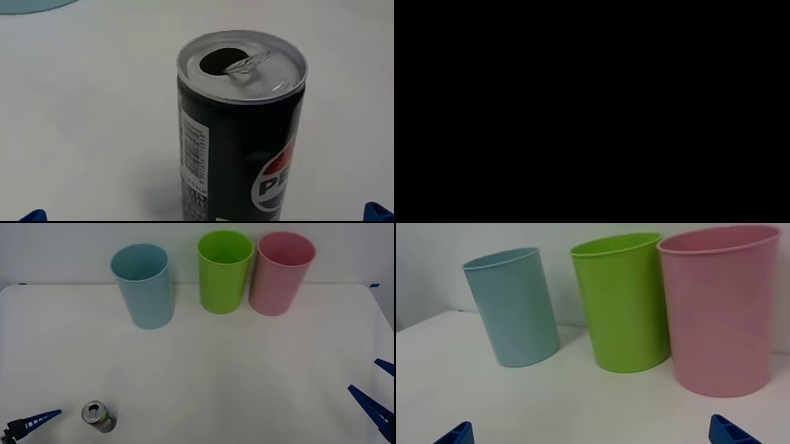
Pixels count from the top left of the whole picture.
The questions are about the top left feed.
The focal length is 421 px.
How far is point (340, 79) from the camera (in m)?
0.34
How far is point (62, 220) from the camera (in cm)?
22.9
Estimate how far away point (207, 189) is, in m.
0.18
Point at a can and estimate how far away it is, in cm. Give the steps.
Pixel: (239, 161)
Endpoints: (179, 145), (294, 145)
Size in pixels = 294 - 179 = 115 px
Actual size ~ 4.9 cm
Distance = focal length * actual size / size in pixels = 421 * 4.9 / 115 = 17.9 cm
